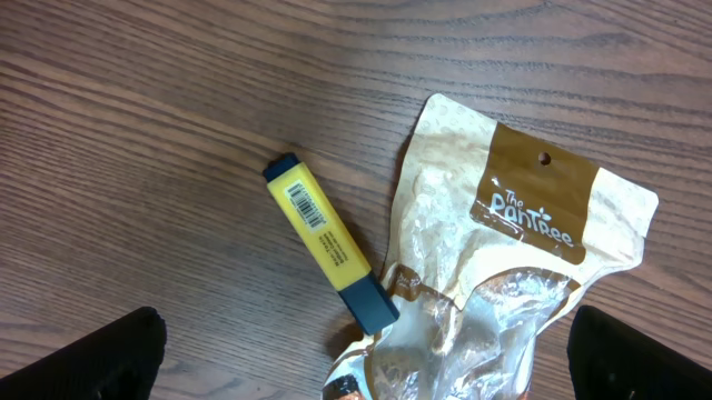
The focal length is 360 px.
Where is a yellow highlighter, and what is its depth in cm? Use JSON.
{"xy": [293, 185], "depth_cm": 20.3}
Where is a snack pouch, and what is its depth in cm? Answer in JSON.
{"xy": [520, 222], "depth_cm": 19.6}
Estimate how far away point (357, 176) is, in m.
0.218
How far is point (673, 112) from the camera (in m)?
0.214
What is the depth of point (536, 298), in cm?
20.5
